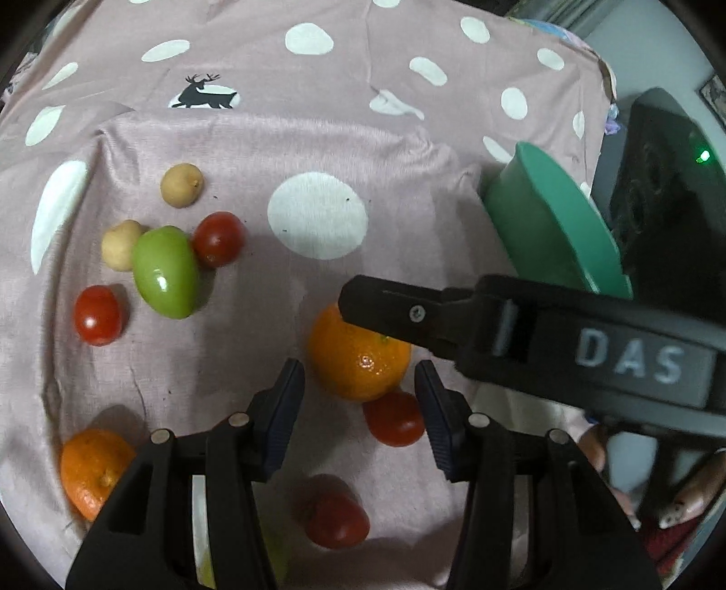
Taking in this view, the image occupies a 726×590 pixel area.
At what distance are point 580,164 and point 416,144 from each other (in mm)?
554

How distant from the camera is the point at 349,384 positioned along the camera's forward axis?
10.8cm

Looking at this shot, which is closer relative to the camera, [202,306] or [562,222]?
[202,306]

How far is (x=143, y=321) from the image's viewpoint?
104 mm

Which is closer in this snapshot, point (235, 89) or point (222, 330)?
point (222, 330)

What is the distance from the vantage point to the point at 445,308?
0.066m

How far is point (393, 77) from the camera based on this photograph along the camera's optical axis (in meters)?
0.291

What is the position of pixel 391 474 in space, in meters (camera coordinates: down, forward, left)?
(0.091, 0.122, -0.014)

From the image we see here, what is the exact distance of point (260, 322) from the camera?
13.0cm

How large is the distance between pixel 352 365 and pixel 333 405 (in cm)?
3.5

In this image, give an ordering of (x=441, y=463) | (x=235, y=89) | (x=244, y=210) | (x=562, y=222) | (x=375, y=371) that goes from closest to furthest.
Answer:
(x=441, y=463)
(x=375, y=371)
(x=244, y=210)
(x=235, y=89)
(x=562, y=222)

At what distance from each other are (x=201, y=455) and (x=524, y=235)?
212 mm

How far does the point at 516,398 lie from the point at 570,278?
0.279 feet

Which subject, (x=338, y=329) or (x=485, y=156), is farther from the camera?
(x=485, y=156)

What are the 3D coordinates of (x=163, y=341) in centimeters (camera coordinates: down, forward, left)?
(2.1, 10.6, 9.5)

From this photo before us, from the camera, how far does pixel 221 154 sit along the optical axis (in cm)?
14.6

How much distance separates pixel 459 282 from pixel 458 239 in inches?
1.33

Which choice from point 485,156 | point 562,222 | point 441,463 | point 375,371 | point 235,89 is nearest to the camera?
point 441,463

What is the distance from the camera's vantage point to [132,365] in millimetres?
94

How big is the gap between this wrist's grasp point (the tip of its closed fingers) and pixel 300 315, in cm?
4.2

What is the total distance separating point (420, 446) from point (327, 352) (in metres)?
0.077

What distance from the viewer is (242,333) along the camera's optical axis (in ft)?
0.408

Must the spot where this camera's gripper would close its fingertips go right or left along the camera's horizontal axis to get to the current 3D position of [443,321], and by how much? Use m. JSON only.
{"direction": "right", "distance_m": 0.020}

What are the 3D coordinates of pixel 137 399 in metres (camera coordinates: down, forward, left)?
(0.047, 0.090, 0.104)

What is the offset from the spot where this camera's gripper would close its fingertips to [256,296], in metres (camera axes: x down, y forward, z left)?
(-0.035, 0.004, 0.055)

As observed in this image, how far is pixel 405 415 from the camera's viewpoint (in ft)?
0.373

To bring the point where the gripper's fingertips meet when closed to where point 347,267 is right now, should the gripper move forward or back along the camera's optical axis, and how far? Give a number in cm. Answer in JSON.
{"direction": "forward", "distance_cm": 3.2}
